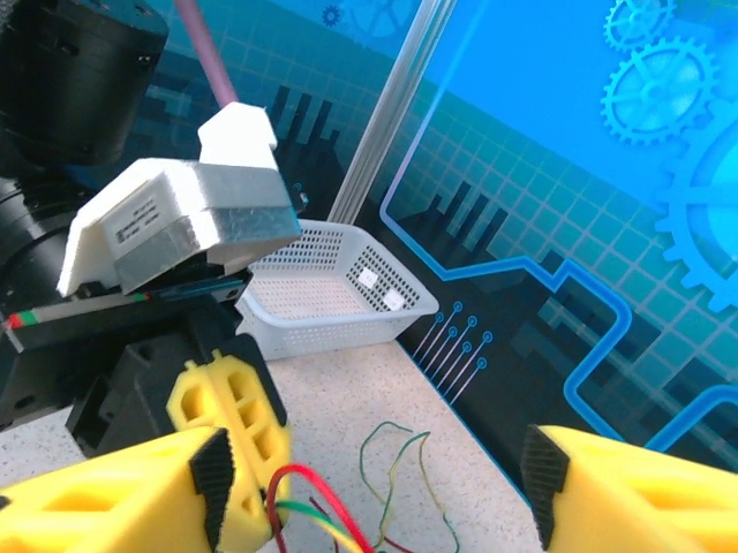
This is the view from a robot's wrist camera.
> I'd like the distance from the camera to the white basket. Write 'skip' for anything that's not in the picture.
roughly 611 mm
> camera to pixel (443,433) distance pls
roughly 663 mm
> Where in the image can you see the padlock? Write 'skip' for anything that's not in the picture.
skip
